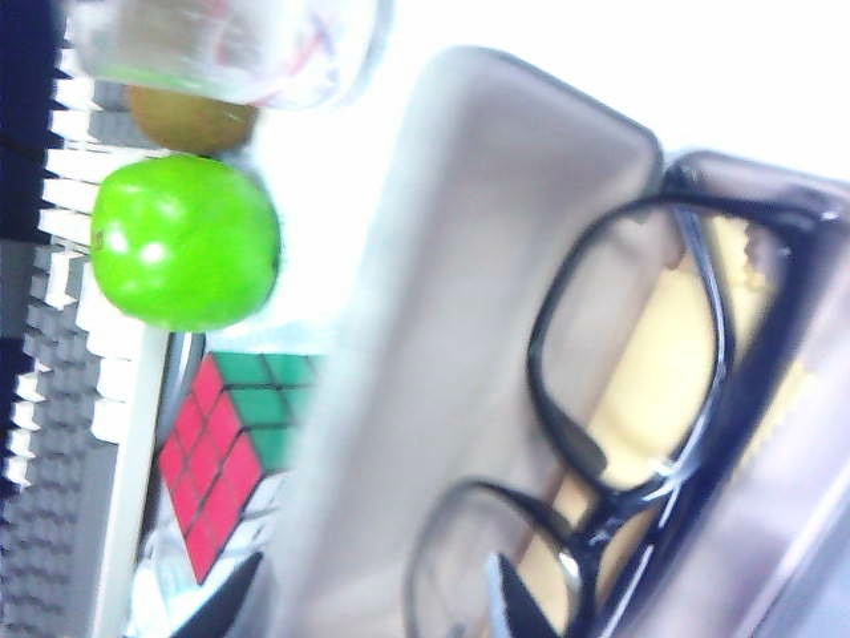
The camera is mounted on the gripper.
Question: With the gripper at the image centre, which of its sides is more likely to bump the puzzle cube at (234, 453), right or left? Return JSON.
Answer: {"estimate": "left"}

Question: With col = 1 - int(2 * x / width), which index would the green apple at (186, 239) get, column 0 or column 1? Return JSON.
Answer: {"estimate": "column 1"}

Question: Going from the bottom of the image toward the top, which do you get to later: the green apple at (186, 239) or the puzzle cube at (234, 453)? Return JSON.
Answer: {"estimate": "the green apple"}

